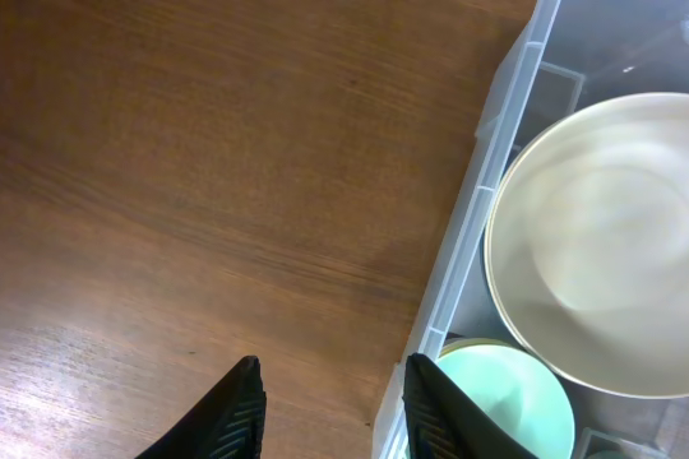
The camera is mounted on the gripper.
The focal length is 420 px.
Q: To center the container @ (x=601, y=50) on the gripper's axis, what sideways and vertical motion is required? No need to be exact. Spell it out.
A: Twenty centimetres to the right, six centimetres up
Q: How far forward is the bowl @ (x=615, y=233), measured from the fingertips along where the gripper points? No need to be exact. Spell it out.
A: Twenty-two centimetres
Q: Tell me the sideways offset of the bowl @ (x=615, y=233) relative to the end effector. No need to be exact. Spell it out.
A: Twenty-two centimetres to the right
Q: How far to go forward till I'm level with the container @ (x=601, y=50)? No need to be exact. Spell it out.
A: Twenty-seven centimetres
